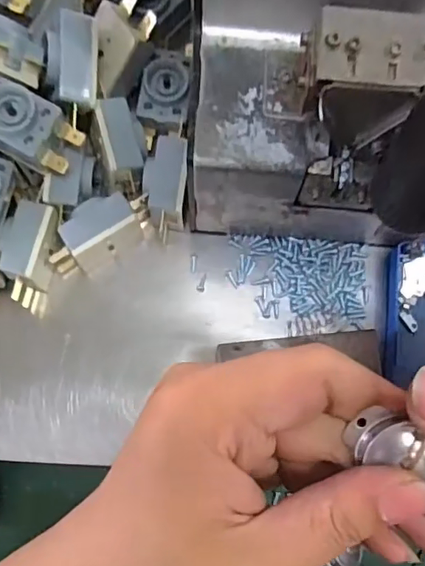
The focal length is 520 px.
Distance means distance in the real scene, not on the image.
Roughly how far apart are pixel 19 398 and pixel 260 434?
0.174 m

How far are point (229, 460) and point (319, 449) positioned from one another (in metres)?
0.030

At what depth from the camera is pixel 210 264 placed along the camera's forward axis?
29.0cm

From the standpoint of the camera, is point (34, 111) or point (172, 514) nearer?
point (172, 514)

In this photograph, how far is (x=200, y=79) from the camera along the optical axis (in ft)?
0.747

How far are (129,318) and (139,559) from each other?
0.156m

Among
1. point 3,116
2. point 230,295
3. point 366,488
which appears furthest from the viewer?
point 230,295

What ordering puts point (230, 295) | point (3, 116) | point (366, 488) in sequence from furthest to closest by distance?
point (230, 295), point (3, 116), point (366, 488)

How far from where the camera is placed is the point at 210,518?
0.458ft

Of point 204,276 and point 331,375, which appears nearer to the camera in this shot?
point 331,375

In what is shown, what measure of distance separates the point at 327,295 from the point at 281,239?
3.9 cm

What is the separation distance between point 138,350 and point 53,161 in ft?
0.319

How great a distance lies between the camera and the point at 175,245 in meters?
0.294

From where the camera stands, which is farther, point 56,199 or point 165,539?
point 56,199

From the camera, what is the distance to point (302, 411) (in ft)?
0.463

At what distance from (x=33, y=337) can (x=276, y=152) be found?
0.155 meters

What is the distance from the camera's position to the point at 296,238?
0.954 ft

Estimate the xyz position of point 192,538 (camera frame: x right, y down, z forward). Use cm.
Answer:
(-0.6, 7.4, 13.9)

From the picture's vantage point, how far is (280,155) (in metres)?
0.220

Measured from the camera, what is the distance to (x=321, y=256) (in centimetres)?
29.0

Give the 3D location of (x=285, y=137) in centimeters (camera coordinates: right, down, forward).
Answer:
(2.9, -5.3, 22.2)

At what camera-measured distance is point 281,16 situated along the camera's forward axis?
0.230 metres

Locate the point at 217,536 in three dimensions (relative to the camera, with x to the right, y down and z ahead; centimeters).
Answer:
(0.1, 7.4, 14.1)
